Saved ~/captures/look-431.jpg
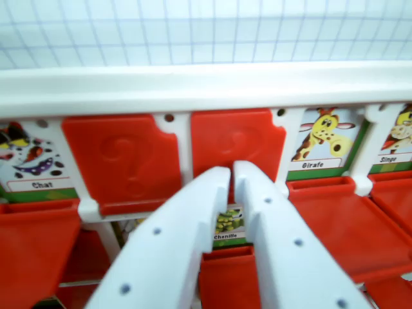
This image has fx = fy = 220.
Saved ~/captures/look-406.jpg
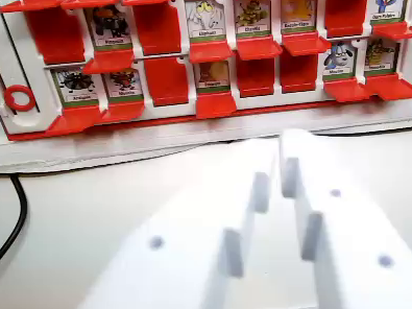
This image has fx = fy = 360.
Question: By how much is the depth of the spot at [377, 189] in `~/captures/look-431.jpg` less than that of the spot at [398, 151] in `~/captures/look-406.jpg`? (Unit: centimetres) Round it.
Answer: 20 centimetres.

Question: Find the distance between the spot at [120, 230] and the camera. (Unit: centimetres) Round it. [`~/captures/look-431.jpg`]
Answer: 9 centimetres.

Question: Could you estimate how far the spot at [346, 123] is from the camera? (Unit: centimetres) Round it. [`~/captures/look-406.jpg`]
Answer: 28 centimetres.

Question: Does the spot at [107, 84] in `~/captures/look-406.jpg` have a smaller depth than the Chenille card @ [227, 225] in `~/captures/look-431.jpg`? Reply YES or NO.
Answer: NO.

